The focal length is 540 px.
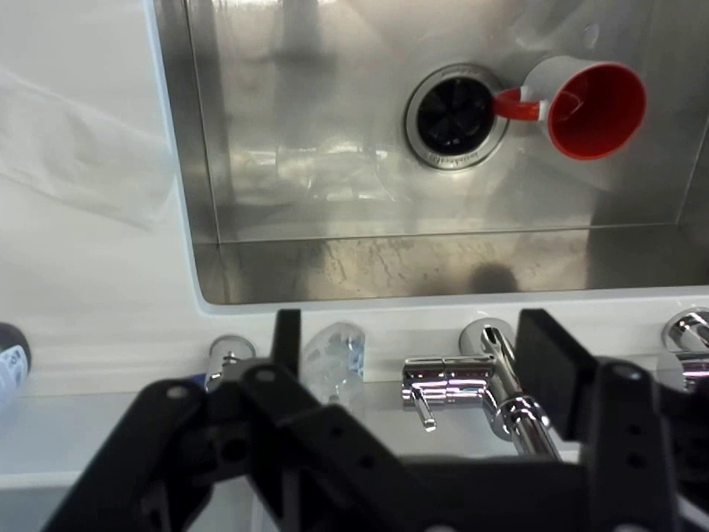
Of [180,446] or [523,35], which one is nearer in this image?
[180,446]

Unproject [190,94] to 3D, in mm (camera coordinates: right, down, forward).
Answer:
(-173, -180, 560)

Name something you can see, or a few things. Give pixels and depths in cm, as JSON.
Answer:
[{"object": "lever", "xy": [423, 408], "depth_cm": 46.3}]

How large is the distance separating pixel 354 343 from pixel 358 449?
42.5cm

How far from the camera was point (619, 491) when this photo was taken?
0.081 meters

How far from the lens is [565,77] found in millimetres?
511

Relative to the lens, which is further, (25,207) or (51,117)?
(25,207)

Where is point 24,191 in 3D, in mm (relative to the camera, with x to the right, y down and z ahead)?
(-278, -63, 437)

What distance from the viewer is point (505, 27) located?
579 mm

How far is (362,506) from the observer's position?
77mm

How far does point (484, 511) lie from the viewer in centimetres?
8.6

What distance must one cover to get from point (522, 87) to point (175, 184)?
37.5 cm

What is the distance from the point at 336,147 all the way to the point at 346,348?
9.66 inches

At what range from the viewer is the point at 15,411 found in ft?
1.702

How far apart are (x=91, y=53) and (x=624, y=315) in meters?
0.523

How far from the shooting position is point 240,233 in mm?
659

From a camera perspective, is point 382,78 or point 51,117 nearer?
point 51,117

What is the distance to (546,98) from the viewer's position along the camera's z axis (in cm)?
52.1
